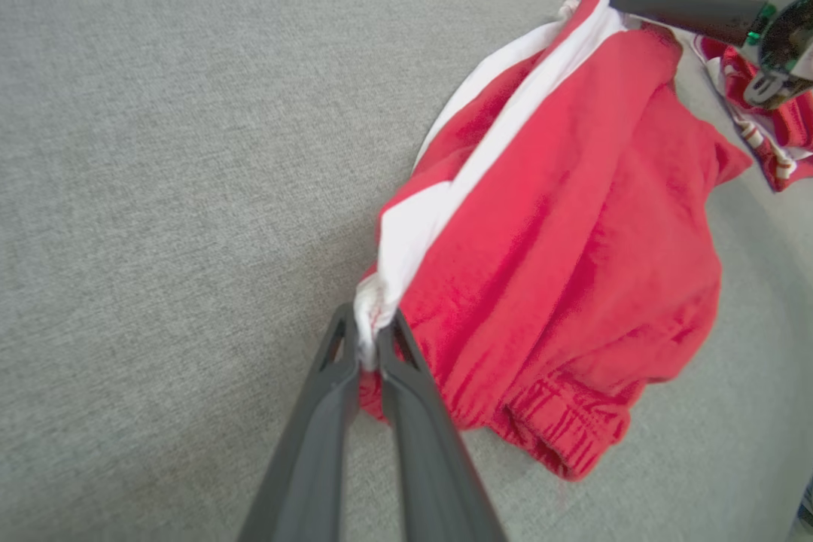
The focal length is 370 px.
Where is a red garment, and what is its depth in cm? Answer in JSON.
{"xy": [559, 303], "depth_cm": 13.1}
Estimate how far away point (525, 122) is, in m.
0.155
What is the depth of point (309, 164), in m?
0.156
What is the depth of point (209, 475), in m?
0.107
